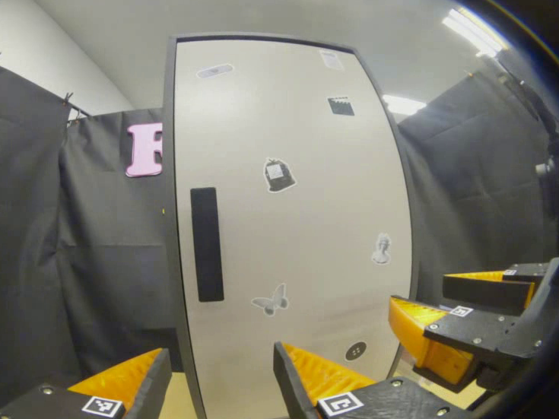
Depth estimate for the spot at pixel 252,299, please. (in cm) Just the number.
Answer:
29.3
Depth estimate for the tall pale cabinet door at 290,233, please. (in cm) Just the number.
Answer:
32.0
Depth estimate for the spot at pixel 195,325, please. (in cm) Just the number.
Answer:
26.8
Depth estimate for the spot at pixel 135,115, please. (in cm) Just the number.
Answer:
110.2
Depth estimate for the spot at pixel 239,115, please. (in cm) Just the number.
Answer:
33.2
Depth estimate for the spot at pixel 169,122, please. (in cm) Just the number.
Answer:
30.4
